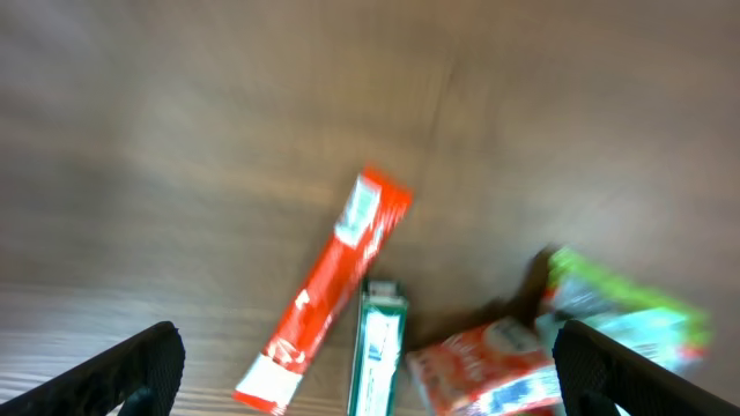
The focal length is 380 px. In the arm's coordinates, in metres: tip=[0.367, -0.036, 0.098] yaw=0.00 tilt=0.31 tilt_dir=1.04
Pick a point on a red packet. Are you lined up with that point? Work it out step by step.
Red packet: pixel (378, 202)
Spot straight below the gripper: (334, 227)
Gap right in the picture ≈ 0.025 m
Gap up in the picture ≈ 0.014 m
Picture right, in the arm's axes = (cos(yaw), sin(yaw)) = (cos(0.00), sin(0.00)) = (1.000, 0.000)
Picture up, in the arm's axes = (-sin(yaw), cos(yaw)) = (0.000, 1.000)
Move = gap right × picture right + gap up × picture up = 0.025 × (1.000, 0.000) + 0.014 × (0.000, 1.000) = (0.025, 0.014) m
New position = tip + move = (0.367, -0.036) + (0.025, 0.014) = (0.392, -0.022) m
Length of the move = √(0.025² + 0.014²) = 0.029 m
Lined up (within 0.02 m)? 0.029 ≥ 0.02, so no
